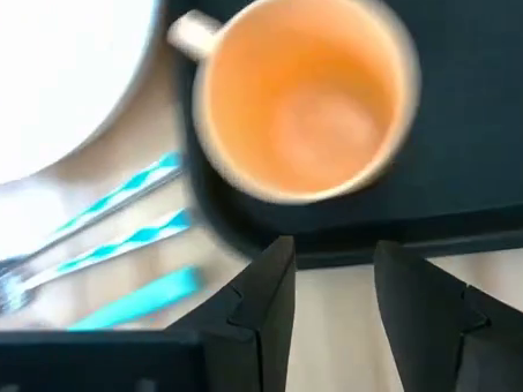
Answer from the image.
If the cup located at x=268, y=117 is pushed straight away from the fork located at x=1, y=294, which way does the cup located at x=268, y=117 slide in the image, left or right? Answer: right
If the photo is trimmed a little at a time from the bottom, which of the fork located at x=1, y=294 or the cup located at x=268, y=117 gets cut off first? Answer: the fork
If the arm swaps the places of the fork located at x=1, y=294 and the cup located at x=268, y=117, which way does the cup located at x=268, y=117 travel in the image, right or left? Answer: left
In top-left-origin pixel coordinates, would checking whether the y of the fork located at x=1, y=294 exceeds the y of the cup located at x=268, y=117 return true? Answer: yes
